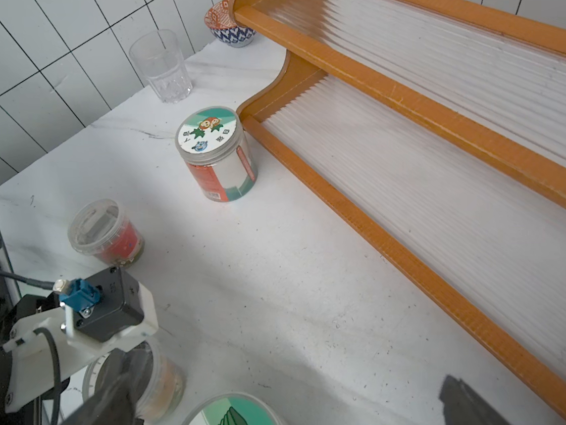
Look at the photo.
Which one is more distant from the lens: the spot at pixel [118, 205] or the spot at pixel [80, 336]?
the spot at pixel [118, 205]
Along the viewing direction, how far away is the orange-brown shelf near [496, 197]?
about 38.3 cm
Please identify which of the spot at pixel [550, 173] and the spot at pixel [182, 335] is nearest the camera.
the spot at pixel [550, 173]
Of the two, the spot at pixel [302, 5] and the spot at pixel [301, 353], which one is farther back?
the spot at pixel [302, 5]
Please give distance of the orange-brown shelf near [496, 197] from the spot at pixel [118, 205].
about 43.9 cm
